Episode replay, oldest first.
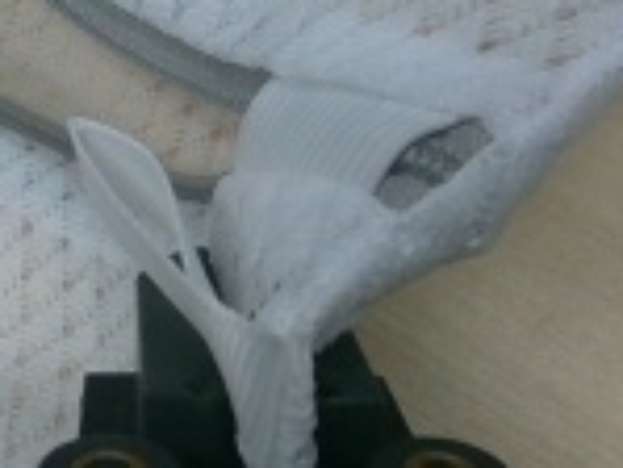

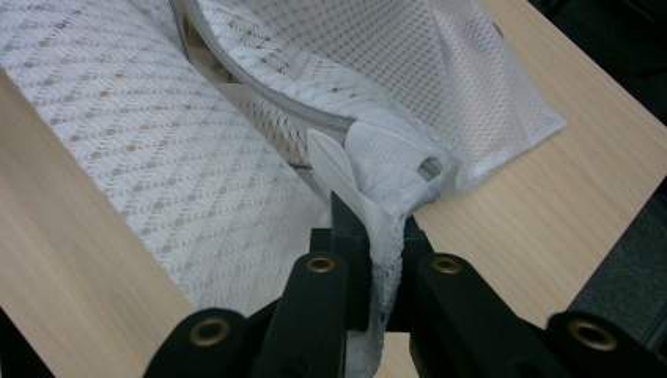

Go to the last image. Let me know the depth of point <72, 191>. Approx. 29.3 cm
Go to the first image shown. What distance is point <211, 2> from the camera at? Approx. 14.9 cm
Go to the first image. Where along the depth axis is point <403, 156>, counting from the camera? Approx. 11.6 cm
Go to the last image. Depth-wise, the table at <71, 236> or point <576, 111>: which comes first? The table at <71, 236>
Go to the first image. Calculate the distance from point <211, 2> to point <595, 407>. Approx. 8.4 cm
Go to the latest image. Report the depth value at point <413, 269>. Approx. 7.8 cm
